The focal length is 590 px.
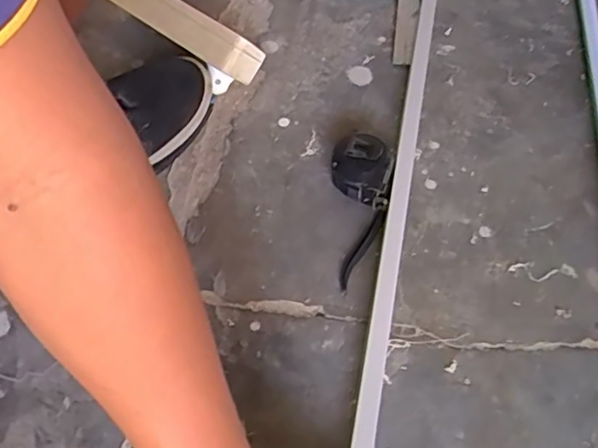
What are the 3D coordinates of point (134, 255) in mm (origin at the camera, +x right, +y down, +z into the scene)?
(-65, 12, 235)

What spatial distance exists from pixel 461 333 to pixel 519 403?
0.070m

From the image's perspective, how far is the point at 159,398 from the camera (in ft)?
0.887

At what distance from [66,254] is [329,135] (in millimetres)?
421

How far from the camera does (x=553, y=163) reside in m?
0.595

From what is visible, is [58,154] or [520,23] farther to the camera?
[520,23]

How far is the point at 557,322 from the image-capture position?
0.496 m

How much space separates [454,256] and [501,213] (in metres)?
0.068

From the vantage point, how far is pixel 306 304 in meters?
0.514

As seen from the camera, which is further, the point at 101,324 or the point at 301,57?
the point at 301,57

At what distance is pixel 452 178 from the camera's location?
1.915 ft

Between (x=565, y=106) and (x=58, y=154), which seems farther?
(x=565, y=106)

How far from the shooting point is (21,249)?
22.7 centimetres

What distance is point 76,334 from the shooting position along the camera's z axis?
0.244 metres

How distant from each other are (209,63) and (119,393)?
432 mm

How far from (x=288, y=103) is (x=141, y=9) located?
7.45 inches

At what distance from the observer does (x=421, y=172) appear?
58.9 cm

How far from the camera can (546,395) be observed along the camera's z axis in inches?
18.39

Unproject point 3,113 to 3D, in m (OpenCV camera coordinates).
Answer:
(-0.097, -0.036, 0.196)

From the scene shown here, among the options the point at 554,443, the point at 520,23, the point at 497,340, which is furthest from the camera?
the point at 520,23

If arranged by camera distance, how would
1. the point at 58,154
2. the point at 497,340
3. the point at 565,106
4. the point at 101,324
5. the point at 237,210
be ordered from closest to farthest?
the point at 58,154 → the point at 101,324 → the point at 497,340 → the point at 237,210 → the point at 565,106

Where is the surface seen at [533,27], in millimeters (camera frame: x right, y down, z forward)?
(283, -237, 704)

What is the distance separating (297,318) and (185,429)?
0.756 ft
